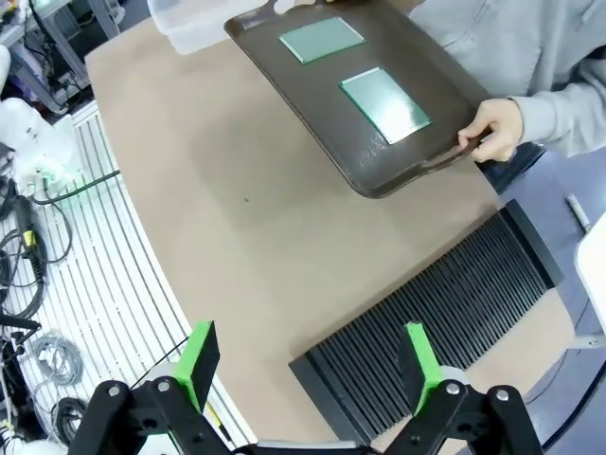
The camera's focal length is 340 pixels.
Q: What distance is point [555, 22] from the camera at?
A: About 315mm.
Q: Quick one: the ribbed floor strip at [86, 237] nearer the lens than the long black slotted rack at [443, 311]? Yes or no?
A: No.
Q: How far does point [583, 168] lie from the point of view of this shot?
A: About 1535mm.
